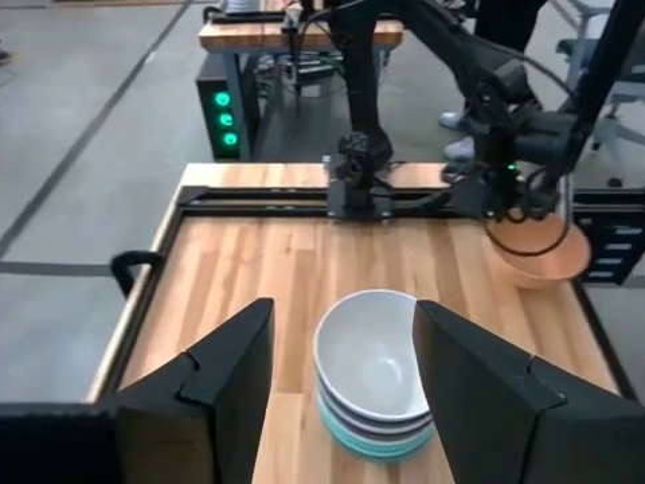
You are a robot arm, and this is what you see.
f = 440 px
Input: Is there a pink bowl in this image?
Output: Yes
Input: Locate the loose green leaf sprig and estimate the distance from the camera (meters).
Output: I'd need a view that shows the loose green leaf sprig, and this one doesn't.
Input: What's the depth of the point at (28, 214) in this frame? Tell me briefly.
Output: About 2.32 m.
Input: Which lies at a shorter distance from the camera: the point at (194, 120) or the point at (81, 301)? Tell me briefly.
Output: Closer: the point at (81, 301)
